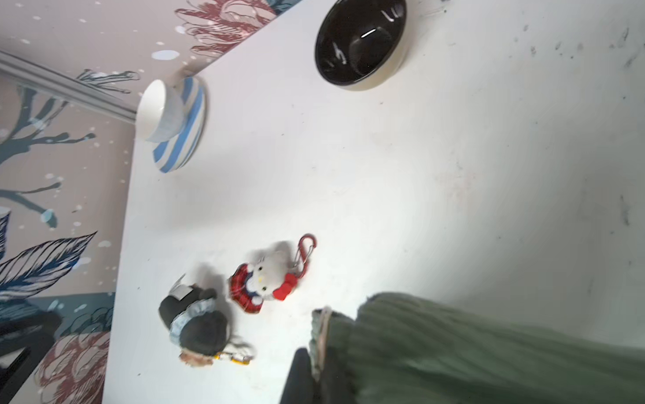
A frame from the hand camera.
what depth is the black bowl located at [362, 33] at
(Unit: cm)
35.5 cm
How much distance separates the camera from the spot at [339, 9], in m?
0.346 m
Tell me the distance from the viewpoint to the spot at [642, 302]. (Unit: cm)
21.6 cm
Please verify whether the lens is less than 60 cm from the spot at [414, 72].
yes
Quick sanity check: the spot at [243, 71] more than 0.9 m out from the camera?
no
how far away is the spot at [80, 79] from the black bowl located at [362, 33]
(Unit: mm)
736 mm
